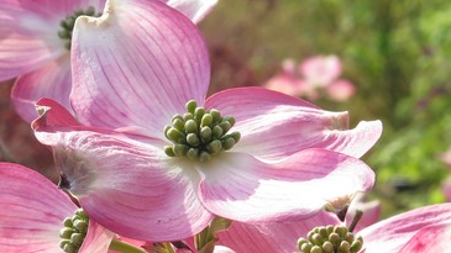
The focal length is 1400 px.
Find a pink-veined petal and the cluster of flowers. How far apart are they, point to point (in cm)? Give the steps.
Pink-veined petal: pixel (281, 184), depth ≈ 37.0 cm
Cluster of flowers: pixel (139, 216), depth ≈ 35.6 cm
Offset in the image plane ≈ 3.8 cm
Depth offset = 37.0 - 35.6 = 1.4 cm
Distance = √(offset in the image plane² + depth offset²) = √(3.8² + 1.4²) = 4.0 cm
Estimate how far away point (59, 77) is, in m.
0.449
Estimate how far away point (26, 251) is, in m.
0.384
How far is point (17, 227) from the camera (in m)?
0.383
